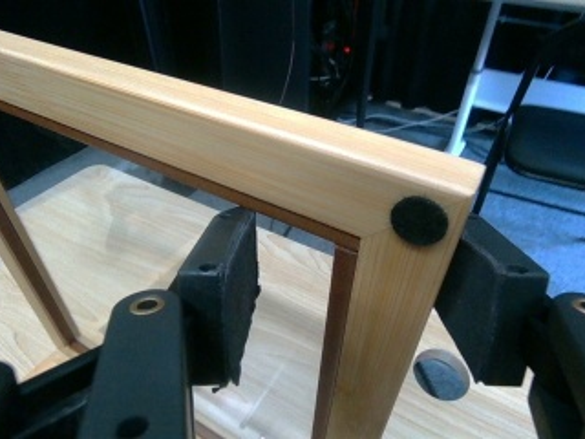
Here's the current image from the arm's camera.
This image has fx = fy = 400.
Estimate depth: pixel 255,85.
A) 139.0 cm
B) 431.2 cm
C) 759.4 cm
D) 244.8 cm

A

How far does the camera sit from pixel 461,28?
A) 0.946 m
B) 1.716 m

B

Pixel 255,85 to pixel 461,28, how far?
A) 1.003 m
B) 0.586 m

A

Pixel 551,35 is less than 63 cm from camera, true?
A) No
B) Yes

A

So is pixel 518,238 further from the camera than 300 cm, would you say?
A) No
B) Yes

A

